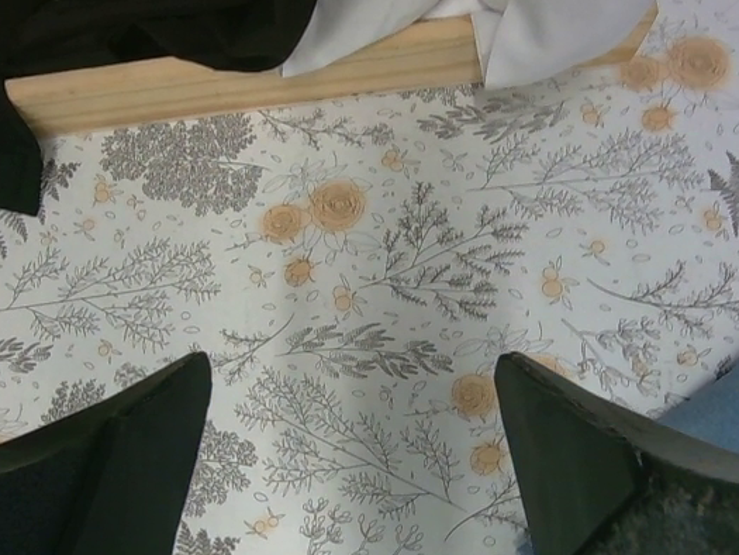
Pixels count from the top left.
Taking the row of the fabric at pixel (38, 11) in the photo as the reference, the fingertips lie below it.
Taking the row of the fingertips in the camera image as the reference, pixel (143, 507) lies below it.
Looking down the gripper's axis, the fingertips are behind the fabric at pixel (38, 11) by 0.32m.
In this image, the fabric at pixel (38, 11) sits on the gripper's left.
